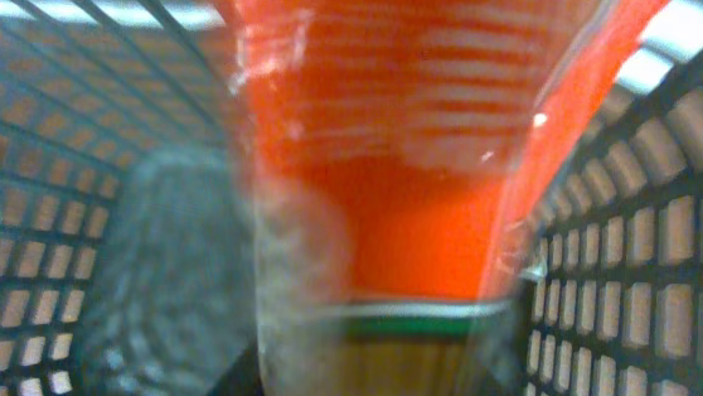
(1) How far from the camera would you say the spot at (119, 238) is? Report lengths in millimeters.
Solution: Approximately 370 mm.
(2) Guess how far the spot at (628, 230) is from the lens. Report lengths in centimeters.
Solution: Approximately 18.6 cm.
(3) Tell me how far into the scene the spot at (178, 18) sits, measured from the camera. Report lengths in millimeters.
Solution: Approximately 193 mm.
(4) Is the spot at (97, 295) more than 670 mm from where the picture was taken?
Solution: No.
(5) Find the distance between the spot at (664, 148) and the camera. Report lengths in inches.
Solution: Approximately 6.2 in.
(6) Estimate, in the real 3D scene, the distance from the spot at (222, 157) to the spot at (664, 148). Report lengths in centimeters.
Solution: Approximately 31.6 cm.
